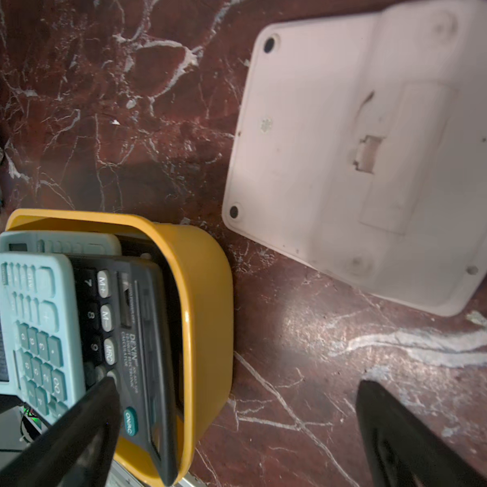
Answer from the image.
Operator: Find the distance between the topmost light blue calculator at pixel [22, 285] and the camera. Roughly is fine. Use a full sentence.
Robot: The photo places the topmost light blue calculator at pixel [22, 285] at a depth of 20 centimeters.
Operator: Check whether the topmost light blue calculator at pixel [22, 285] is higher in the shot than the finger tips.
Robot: Yes.
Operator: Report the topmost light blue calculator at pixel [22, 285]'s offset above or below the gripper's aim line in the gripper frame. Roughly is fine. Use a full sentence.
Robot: The TCP, moving up or down in the gripper frame to center on the topmost light blue calculator at pixel [22, 285], needs to go 3 centimeters down.
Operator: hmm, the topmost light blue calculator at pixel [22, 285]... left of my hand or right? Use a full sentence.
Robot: With respect to the fingers, the topmost light blue calculator at pixel [22, 285] is located on the left.
